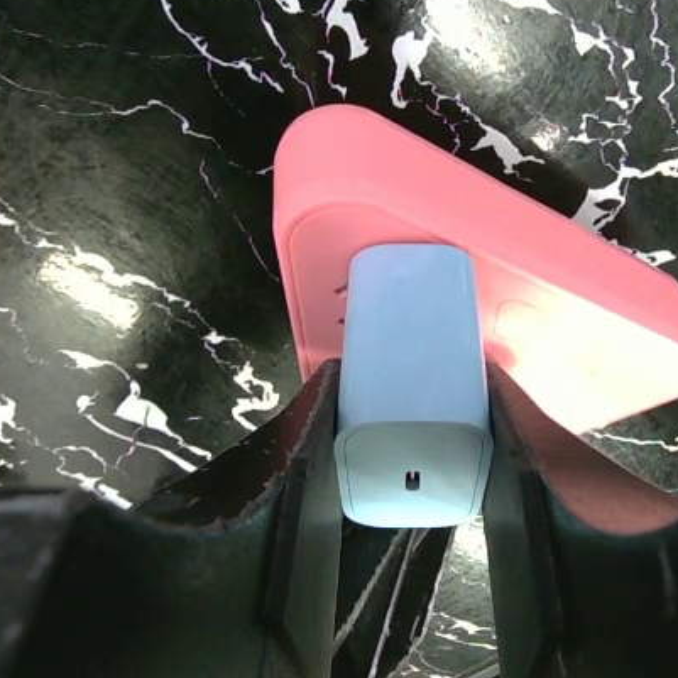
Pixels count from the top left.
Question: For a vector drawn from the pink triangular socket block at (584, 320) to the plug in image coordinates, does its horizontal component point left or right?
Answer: left

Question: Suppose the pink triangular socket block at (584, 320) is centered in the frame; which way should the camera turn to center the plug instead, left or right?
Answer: left

